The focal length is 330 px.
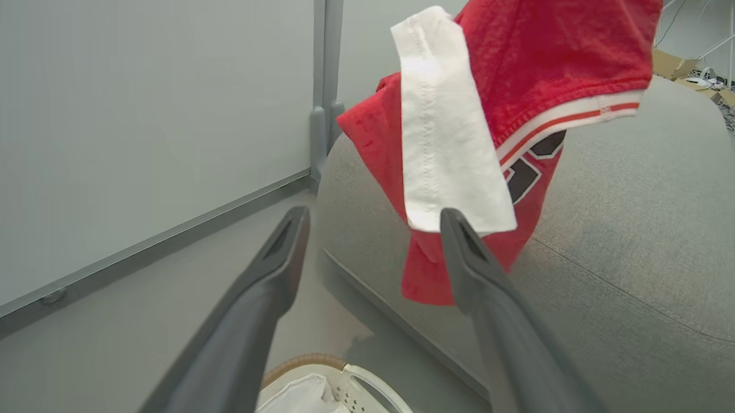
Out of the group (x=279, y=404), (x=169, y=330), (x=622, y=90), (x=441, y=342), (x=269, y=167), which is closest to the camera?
(x=622, y=90)

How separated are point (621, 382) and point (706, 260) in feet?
0.493

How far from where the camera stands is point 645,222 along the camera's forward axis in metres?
0.341

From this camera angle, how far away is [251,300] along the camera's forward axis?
0.072m

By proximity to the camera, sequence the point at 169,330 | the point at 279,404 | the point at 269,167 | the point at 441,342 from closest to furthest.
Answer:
the point at 279,404
the point at 441,342
the point at 169,330
the point at 269,167

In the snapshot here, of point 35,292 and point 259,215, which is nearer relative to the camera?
point 35,292

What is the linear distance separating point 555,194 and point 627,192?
0.298 ft

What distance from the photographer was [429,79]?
0.177 metres

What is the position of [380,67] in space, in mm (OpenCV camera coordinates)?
(36, -368, 844)

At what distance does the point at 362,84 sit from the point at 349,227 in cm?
48.1

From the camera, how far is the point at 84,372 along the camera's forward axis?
1.536 ft

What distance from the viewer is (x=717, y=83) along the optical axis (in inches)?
70.50

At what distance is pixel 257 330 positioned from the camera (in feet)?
0.225

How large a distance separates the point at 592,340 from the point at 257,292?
35.8 centimetres

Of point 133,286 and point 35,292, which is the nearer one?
point 35,292

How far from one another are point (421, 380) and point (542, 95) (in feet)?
1.595

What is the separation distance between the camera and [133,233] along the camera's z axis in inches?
22.26

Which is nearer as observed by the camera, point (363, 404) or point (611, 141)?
point (363, 404)

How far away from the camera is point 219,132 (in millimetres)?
595

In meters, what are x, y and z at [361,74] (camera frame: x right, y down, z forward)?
(-0.014, -0.332, 0.805)

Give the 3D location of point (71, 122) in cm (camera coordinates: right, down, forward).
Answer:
(-40.2, -11.4, 41.8)

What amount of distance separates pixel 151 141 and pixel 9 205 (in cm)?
20.0

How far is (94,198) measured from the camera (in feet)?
1.597
